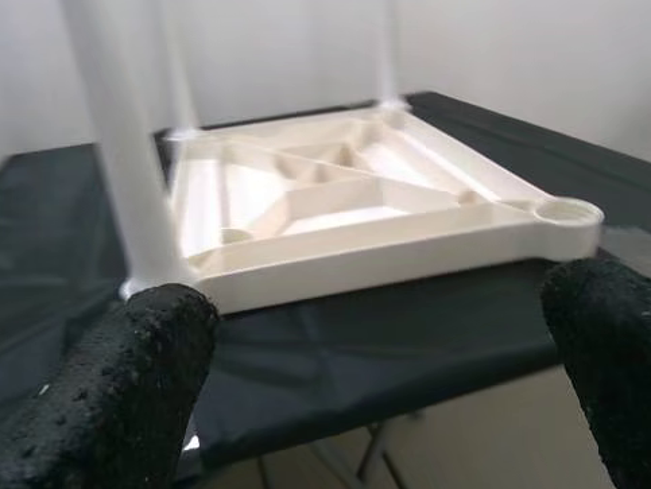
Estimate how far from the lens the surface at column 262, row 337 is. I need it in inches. Roughly 14.8 inches from the viewpoint.
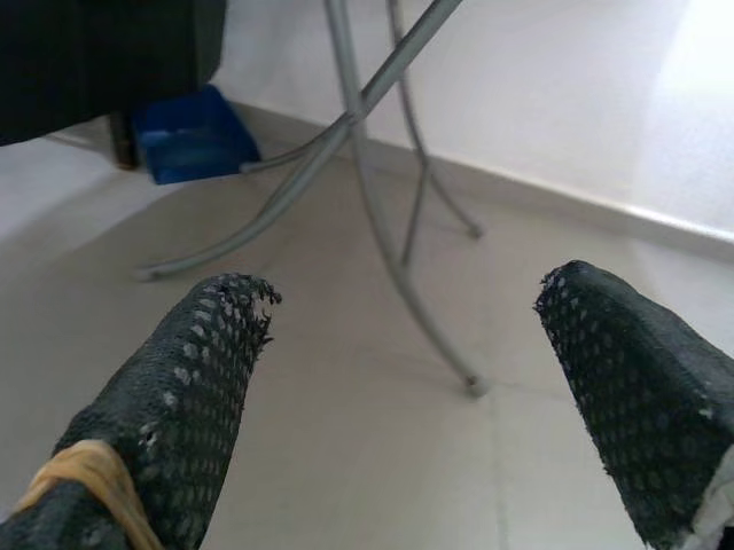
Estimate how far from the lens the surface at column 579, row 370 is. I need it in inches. Roughly 3.3 inches from the viewpoint.
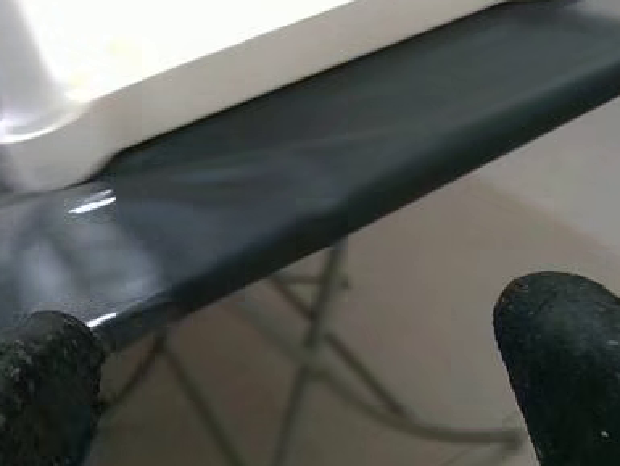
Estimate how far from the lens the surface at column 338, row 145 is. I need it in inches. Roughly 13.1 inches from the viewpoint.
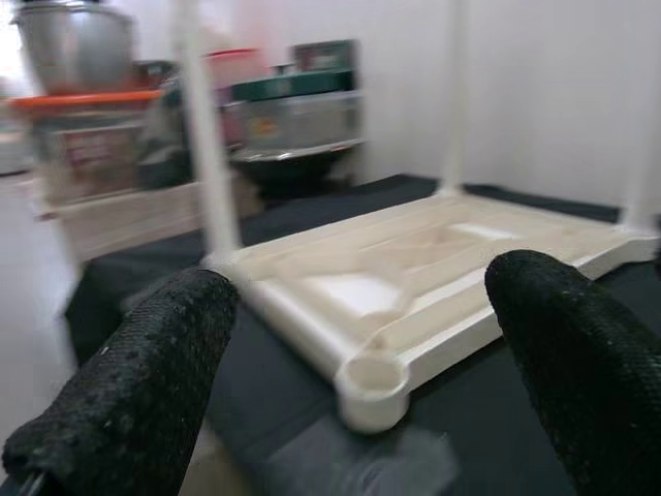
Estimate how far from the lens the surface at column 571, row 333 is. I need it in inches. Roughly 2.8 inches from the viewpoint.
